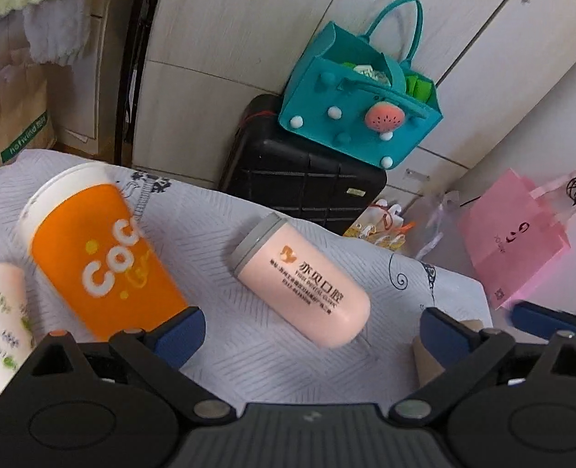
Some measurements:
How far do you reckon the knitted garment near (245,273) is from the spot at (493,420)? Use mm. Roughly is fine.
I'd need a view that shows the knitted garment, and this one doesn't.

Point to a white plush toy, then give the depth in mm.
I can't see the white plush toy here.

